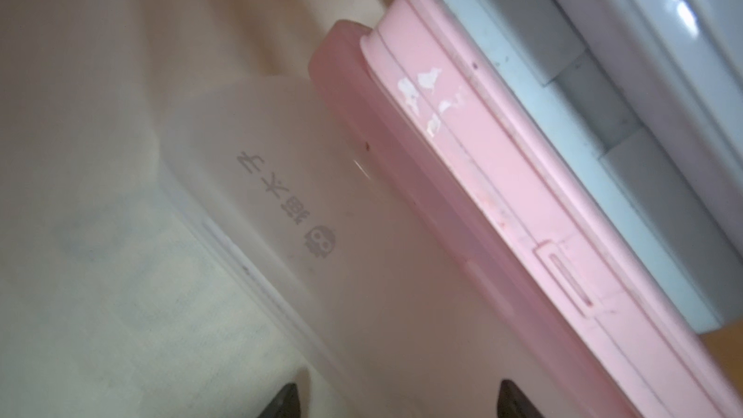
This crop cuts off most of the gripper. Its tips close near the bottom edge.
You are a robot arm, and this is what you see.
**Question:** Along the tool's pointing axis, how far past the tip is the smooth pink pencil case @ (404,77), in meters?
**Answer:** 0.045 m.

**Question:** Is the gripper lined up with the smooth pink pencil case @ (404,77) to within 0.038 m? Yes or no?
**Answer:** No.

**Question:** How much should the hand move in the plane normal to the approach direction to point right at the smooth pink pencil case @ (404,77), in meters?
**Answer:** Right 0.002 m / up 0.082 m.

